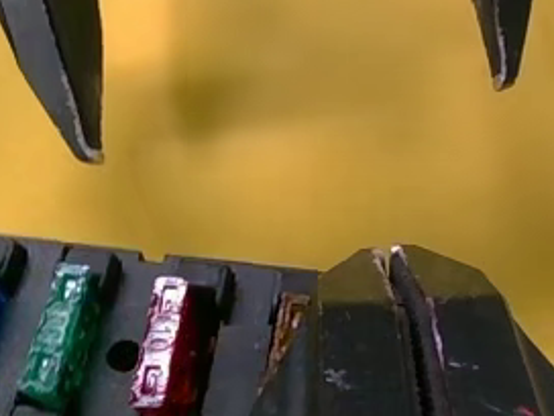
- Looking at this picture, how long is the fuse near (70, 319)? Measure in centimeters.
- Roughly 2.1 cm.
